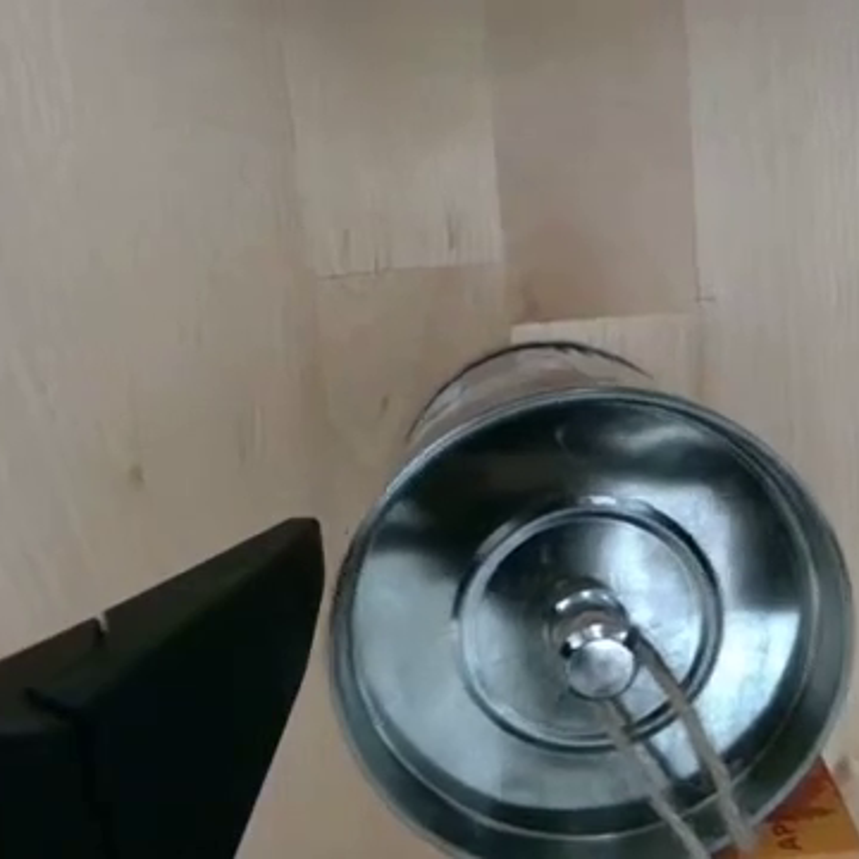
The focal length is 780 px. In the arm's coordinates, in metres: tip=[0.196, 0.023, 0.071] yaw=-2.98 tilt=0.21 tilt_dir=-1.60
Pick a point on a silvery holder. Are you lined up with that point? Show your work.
Silvery holder: at (588, 626)
Where the gripper would land: (612, 562)
Offset right in the picture ≈ -0.003 m
Offset up in the picture ≈ -0.008 m
Picture right, in the arm's axes = (cos(yaw), sin(yaw)) = (cos(-2.98), sin(-2.98)) = (-0.987, -0.161)
Picture up, in the arm's axes = (-sin(yaw), cos(yaw)) = (0.161, -0.987)
Move = offset right × picture right + offset up × picture up = -0.003 × (-0.987, -0.161) + (-0.008) × (0.161, -0.987) = (0.002, 0.008) m
Target = tip + move = (0.196, 0.023) + (0.002, 0.008) = (0.198, 0.031) m
Distance to move = √(0.002² + 0.008²) = 0.008 m
Lined up (within 0.02 m)? 0.008 < 0.02, so yes
